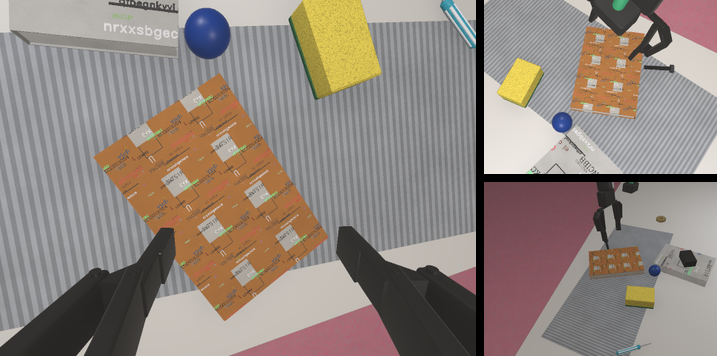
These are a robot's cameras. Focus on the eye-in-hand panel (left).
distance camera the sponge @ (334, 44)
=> 0.267 m
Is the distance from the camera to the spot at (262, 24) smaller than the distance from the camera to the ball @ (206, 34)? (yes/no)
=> No
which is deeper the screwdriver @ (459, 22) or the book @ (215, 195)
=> The screwdriver
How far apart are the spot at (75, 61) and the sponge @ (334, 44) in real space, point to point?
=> 0.244 m
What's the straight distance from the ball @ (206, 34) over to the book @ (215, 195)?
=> 0.145 m
